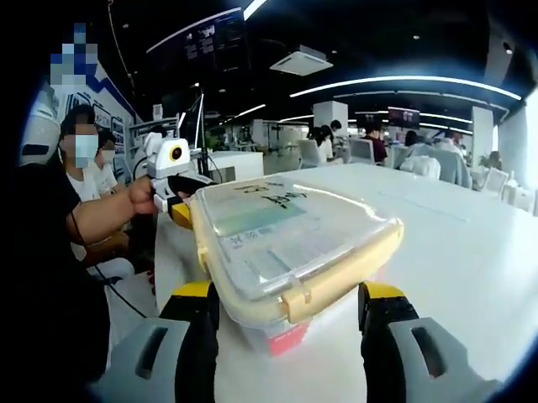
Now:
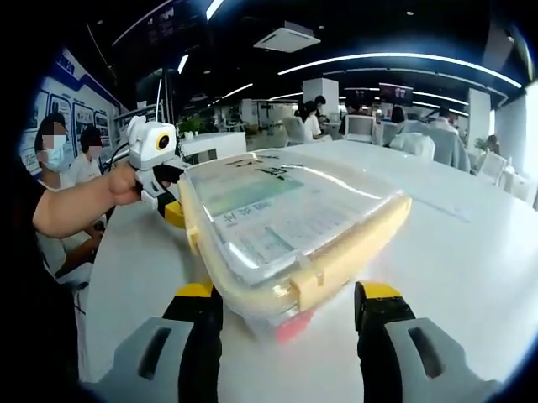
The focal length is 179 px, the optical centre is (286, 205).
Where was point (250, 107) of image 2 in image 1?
[260, 128]
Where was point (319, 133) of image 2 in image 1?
[331, 155]
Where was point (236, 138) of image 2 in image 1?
[250, 157]
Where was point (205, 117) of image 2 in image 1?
[216, 135]
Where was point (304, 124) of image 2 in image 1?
[319, 147]
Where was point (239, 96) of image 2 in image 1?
[251, 116]
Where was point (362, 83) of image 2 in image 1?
[371, 106]
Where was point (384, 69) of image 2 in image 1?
[392, 92]
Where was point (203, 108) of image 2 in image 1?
[214, 126]
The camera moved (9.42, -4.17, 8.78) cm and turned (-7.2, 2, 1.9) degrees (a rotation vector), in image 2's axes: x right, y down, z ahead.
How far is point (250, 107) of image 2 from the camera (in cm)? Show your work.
In image 1: (260, 128)
Lens distortion: too large to triangulate
Depth ≈ 471.3 cm
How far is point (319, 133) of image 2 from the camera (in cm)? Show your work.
In image 1: (331, 155)
Lens distortion: too large to triangulate
Depth ≈ 236.4 cm
